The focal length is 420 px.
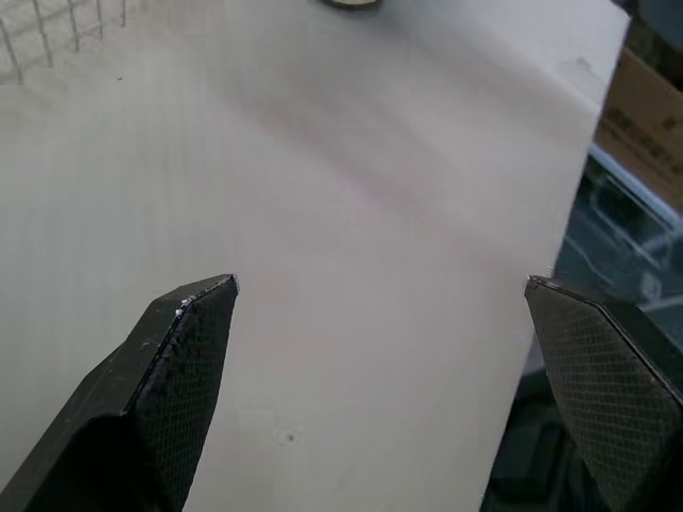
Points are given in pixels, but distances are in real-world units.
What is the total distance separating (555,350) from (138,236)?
149 millimetres

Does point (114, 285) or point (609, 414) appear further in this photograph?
point (114, 285)

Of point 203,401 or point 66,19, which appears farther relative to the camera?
point 66,19

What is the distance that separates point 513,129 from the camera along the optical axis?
316 mm

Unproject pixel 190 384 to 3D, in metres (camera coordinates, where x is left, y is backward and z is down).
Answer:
(0.026, -0.072, 0.022)

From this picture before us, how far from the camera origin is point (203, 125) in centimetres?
20.6

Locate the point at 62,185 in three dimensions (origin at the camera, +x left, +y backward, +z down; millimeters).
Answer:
(109, -164, -27)

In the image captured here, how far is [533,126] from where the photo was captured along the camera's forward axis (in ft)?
1.084

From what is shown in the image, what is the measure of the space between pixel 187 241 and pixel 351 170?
9.7cm

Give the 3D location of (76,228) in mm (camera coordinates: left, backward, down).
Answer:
(99, -158, -10)

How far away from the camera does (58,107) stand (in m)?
0.181

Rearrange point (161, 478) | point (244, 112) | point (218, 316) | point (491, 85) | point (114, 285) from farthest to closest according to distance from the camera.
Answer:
1. point (491, 85)
2. point (244, 112)
3. point (114, 285)
4. point (218, 316)
5. point (161, 478)

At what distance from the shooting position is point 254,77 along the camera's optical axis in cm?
23.6

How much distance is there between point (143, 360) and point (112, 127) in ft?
0.522

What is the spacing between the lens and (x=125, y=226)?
165 mm

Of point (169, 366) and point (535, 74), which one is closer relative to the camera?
point (169, 366)

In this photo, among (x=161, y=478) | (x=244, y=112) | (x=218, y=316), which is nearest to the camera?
(x=161, y=478)

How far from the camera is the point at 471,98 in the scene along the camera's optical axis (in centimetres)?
31.4

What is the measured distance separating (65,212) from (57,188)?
0.039 feet

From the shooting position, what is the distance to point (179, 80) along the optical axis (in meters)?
0.214

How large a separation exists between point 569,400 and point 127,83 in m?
0.219

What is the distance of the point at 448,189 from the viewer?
25.2 cm
